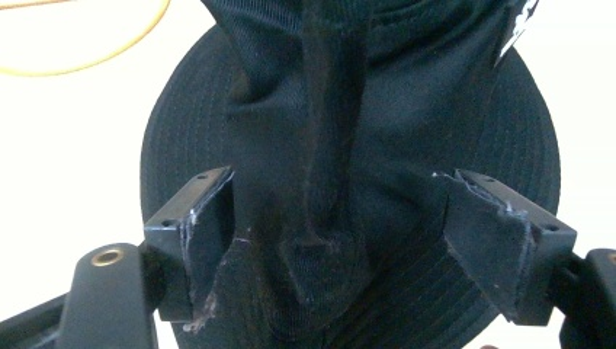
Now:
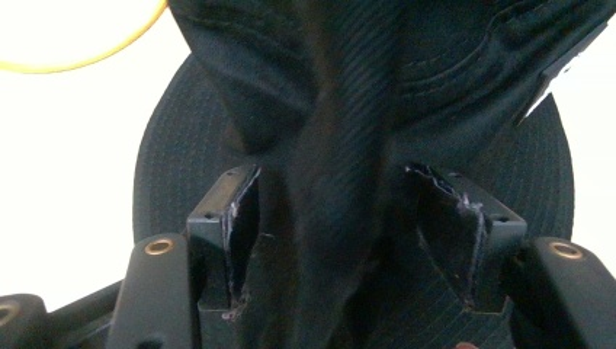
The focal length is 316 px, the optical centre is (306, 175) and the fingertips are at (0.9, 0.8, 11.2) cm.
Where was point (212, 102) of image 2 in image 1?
[214, 81]
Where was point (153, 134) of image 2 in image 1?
[158, 119]
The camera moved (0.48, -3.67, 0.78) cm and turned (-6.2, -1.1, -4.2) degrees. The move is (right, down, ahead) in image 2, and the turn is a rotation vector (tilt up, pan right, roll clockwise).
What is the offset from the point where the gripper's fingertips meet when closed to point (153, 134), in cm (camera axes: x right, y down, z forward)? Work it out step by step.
Same point in image 1: (158, 119)
Lens distortion: small
With the camera's turn undone = (158, 119) rotated by (6.2, 1.1, 4.2) degrees = (167, 73)
Shift in y = 73 - 134 = -61 px
Pixels from centre = 73 - 175 = -102 px
Depth = (focal length * move down - pixels from centre * move ahead) / shift = (316 * (-3.67) - (-102) * 0.78) / (-61) = (-1159.72 - (-79.56)) / (-61) = -1080.16 / (-61) = 17.7 cm
Right of the camera = (x - centre x) * depth / focal length = (153 - 306) * 17.7 / 316 = -8.6 cm
Down from the camera = (y - centre y) * depth / focal length = (134 - 175) * 17.7 / 316 = -2.3 cm
From the fingertips = (right, down, depth) - fingertips = (-8.6, -2.3, 17.7) - (0.9, 0.8, 11.2) = (-9.5, -3.1, 6.5) cm
Between the fingers? no
